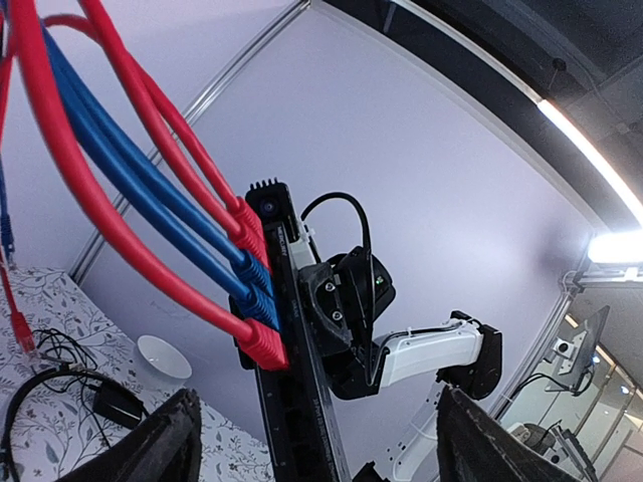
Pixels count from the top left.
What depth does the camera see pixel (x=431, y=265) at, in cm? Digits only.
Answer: 74.8
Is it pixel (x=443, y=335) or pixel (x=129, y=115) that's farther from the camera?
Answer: pixel (x=129, y=115)
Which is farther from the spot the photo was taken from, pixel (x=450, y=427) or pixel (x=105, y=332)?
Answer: pixel (x=105, y=332)
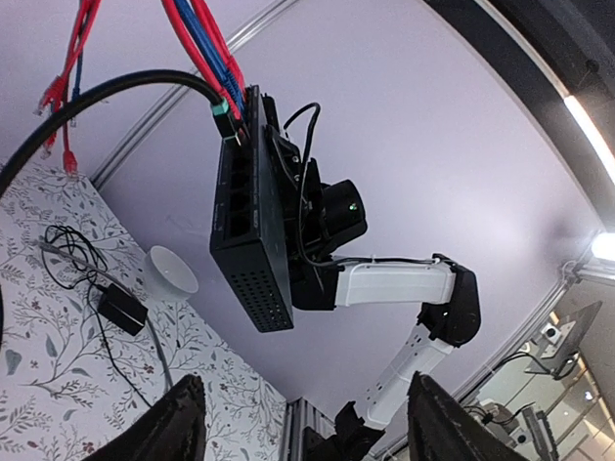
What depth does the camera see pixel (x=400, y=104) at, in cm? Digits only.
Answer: 72.9
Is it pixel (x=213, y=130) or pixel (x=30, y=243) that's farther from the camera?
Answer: pixel (x=213, y=130)
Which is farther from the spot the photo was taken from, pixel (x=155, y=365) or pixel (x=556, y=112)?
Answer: pixel (x=556, y=112)
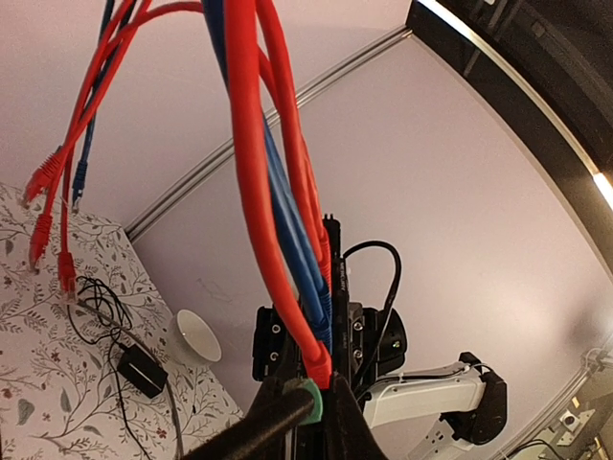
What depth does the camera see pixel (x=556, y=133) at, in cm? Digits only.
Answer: 179.2
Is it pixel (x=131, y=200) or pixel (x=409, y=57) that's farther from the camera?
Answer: pixel (x=409, y=57)
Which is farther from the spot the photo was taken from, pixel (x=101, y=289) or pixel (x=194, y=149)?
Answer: pixel (x=194, y=149)
